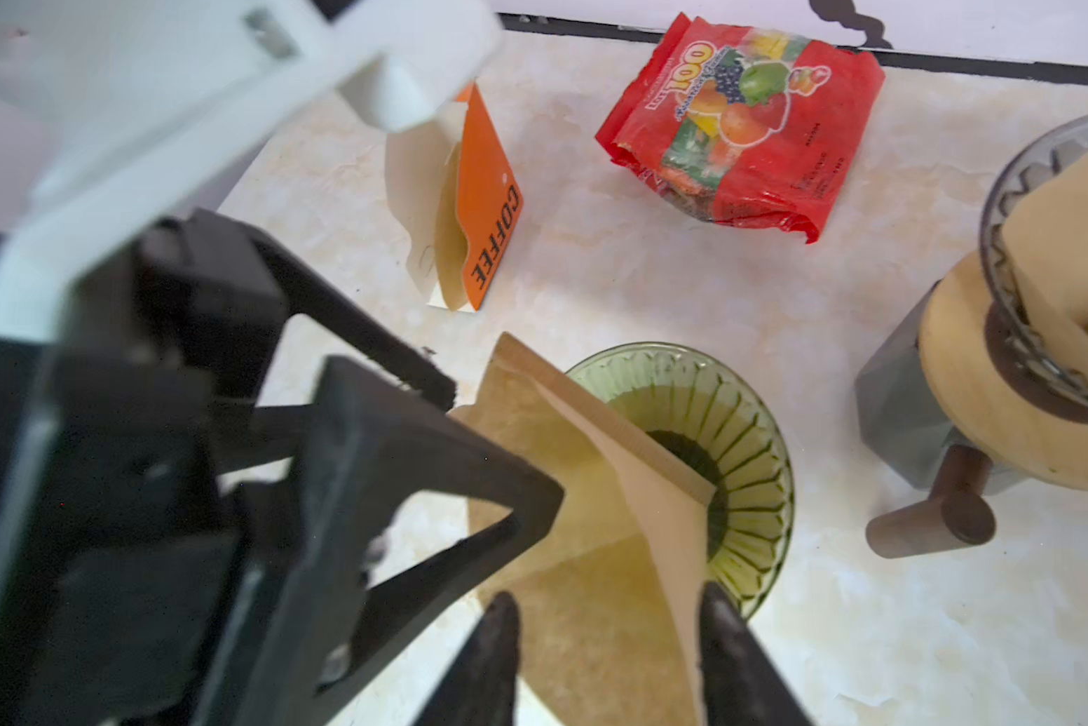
(1) Should a rope on the red snack bag located at (735, 125) be pulled rightwards to centre it in the frame?
Solution: no
(2) For a person standing where the camera is and facing the same way, which hand, right or left, is nearer to the red snack bag located at (735, 125)?
Solution: right
